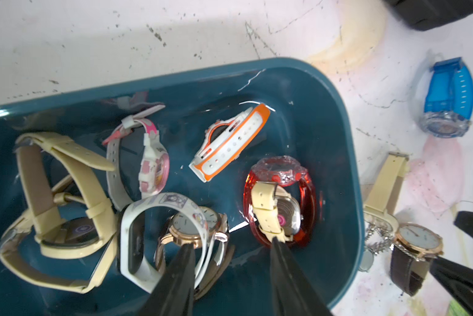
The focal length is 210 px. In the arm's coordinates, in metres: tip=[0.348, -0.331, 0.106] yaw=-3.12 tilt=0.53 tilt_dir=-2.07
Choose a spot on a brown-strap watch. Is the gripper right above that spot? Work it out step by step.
Brown-strap watch: at (418, 243)
Going straight down, the gripper lands at: (209, 207)
Offset right in the picture ~ 0.224 m
Offset up in the picture ~ -0.057 m
Picture right, in the arm's axes = (cos(yaw), sin(yaw)) = (cos(-3.12), sin(-3.12)) = (-1.000, -0.022)
Picture up, in the arm's axes = (-sin(yaw), cos(yaw)) = (0.022, -1.000)
Move = offset right * picture right + offset up * picture up = 0.224 * (-1.000, -0.022) + (-0.057) * (0.022, -1.000) = (-0.225, 0.052) m
Target = tip + move = (0.348, -0.331) + (-0.225, 0.052) = (0.123, -0.279) m
Distance to move = sqrt((-0.225)**2 + 0.052**2) = 0.231 m
Lined up (within 0.02 m)? 0.231 >= 0.02, so no
